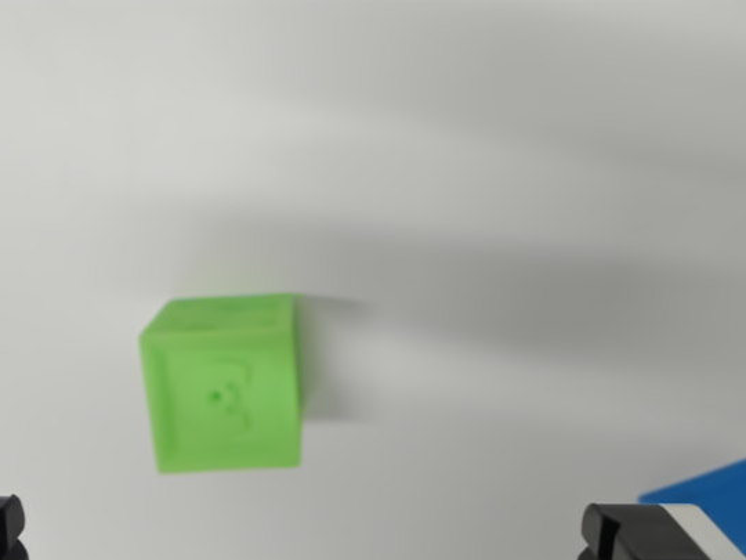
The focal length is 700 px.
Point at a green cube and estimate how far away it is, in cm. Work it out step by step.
Location: (218, 356)
Edges: (146, 387), (297, 379)
Span in pixels = √((297 − 146)² + (387 − 379)²) = 151 px
Real span ≈ 5.3 cm
Depth = focal length × real span ÷ span in pixels = 700 × 5.3 ÷ 151 = 24.6 cm
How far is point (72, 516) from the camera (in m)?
0.323
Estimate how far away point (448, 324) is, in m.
0.295
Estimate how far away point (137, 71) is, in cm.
26.8
